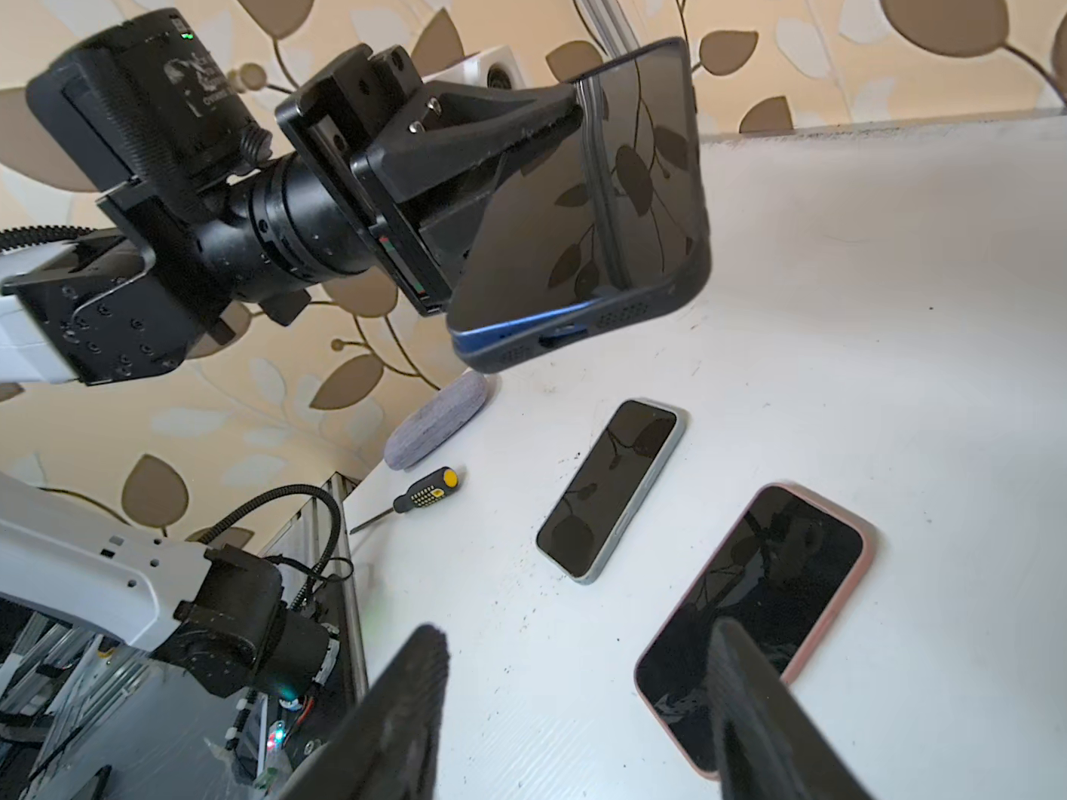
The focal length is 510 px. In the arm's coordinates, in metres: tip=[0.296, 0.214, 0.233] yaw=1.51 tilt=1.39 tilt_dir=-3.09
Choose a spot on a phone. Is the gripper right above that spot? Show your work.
Phone: pixel (785, 568)
Spot straight below the gripper: below the picture
Offset right in the picture ~ 0.015 m
Offset up in the picture ~ 0.116 m
Picture right, in the arm's axes = (cos(yaw), sin(yaw)) = (cos(1.51), sin(1.51)) = (0.061, 0.998)
Picture up, in the arm's axes = (-sin(yaw), cos(yaw)) = (-0.998, 0.061)
Move = offset right * picture right + offset up * picture up = 0.015 * (0.061, 0.998) + 0.116 * (-0.998, 0.061) = (-0.115, 0.022) m
New position = tip + move = (0.296, 0.214) + (-0.115, 0.022) = (0.181, 0.236) m
Length of the move = sqrt((-0.115)**2 + 0.022**2) = 0.117 m
Lined up (within 0.02 m)? 0.117 >= 0.02, so no
